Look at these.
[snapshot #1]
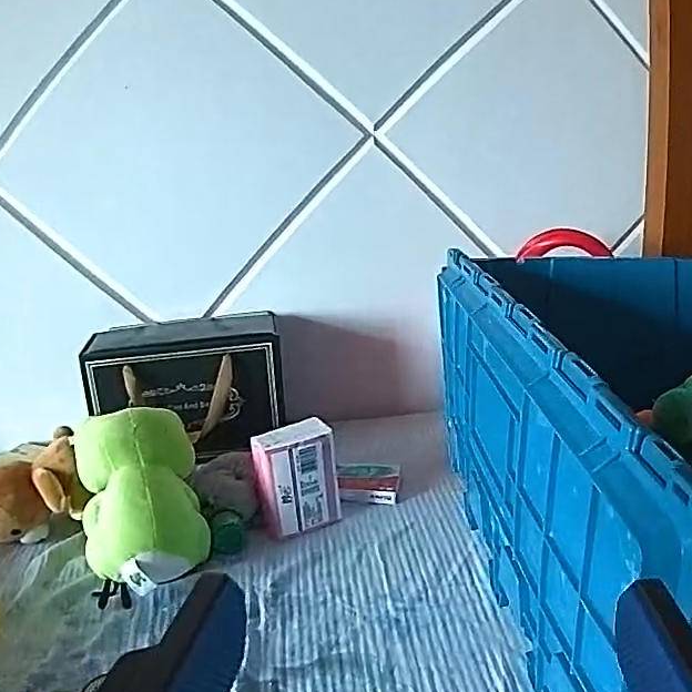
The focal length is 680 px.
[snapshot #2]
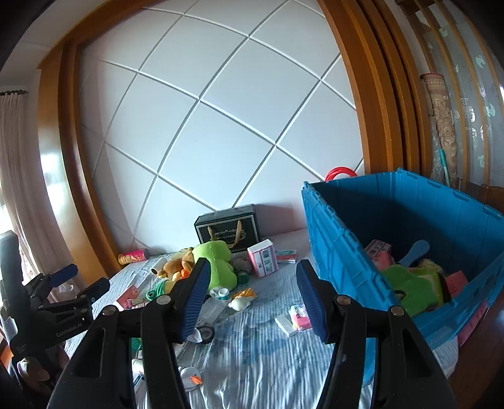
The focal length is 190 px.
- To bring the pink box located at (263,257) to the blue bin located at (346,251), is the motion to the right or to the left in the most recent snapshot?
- right
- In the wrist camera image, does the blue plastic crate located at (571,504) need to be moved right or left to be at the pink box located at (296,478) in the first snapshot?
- left
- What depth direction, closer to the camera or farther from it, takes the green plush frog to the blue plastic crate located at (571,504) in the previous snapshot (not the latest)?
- closer
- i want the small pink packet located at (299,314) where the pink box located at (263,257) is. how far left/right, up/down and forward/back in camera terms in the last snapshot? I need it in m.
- left 0.084 m; up 0.107 m; forward 0.226 m
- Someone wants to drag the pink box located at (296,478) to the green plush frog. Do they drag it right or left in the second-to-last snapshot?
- left
